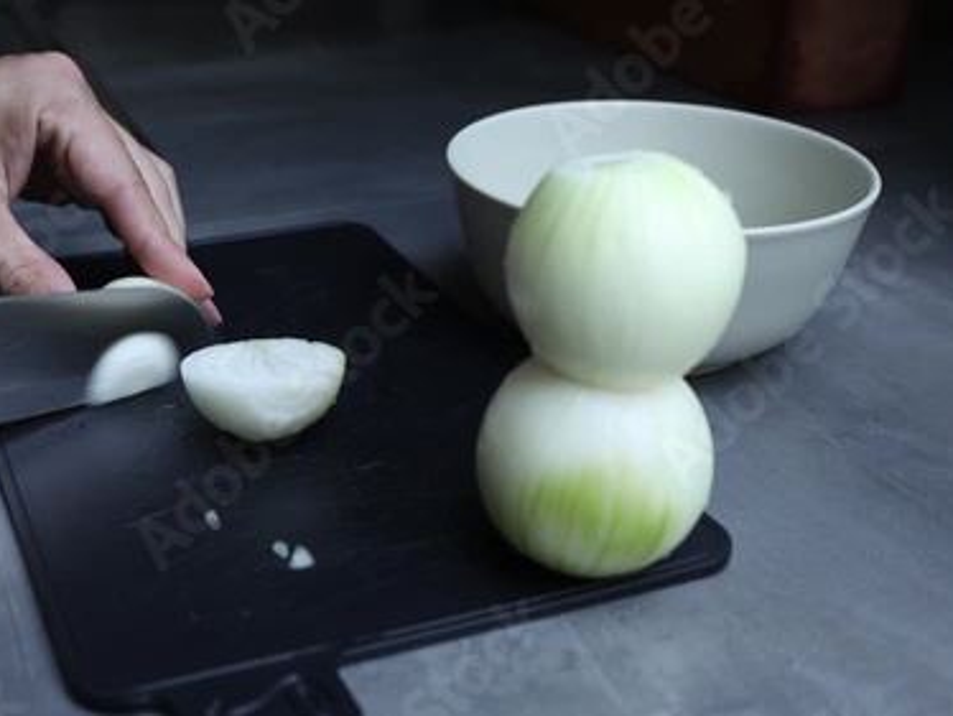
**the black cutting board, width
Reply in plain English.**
I'd say 10.1 inches.

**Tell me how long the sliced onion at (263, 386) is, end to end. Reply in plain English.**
It comes to about 2.4 inches.

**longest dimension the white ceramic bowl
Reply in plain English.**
It measures roughly 7.6 inches.

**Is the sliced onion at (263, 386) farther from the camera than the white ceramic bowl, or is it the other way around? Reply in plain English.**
The white ceramic bowl is more distant.

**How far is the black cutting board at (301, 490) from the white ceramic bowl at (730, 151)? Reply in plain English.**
It comes to 11.9 inches.

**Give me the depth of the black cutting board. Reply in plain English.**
The camera is 31.1 inches from the black cutting board.

